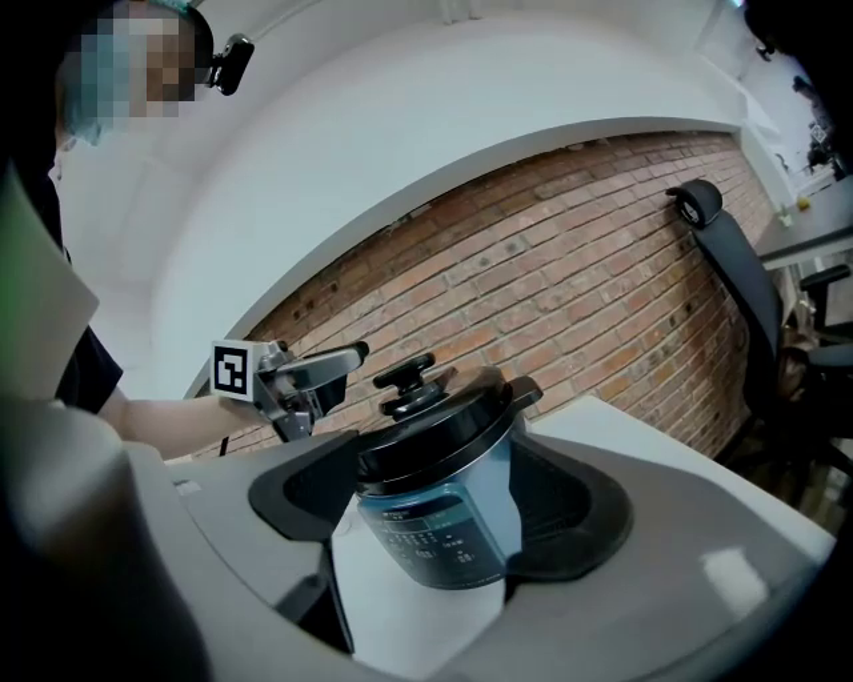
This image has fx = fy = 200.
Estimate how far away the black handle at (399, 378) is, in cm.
27.7
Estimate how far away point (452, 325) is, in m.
0.535
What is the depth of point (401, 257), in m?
0.568
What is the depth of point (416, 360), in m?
0.258
